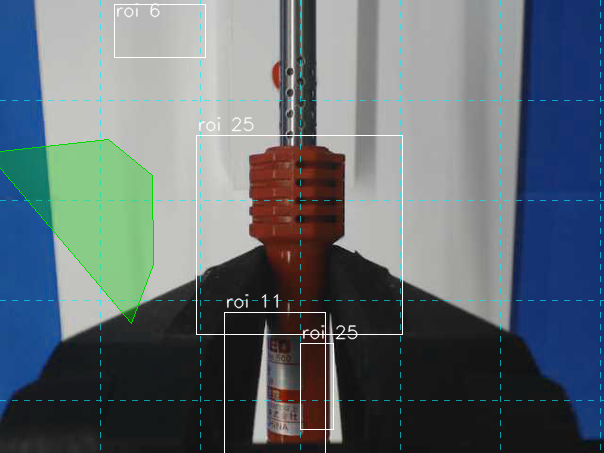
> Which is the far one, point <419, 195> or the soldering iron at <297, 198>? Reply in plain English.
Point <419, 195> is the farther one.
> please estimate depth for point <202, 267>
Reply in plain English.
Looks like 29.7 cm.
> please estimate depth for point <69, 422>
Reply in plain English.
I'd estimate 6.7 cm.
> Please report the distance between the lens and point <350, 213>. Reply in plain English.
About 29.9 cm.
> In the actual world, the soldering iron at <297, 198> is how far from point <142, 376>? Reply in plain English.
Best guess: 8.0 cm.
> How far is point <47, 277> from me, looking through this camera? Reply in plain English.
Its depth is about 29.3 cm.
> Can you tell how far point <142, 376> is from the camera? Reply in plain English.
7.3 cm from the camera.
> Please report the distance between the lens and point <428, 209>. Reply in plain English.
Depth: 30.1 cm.
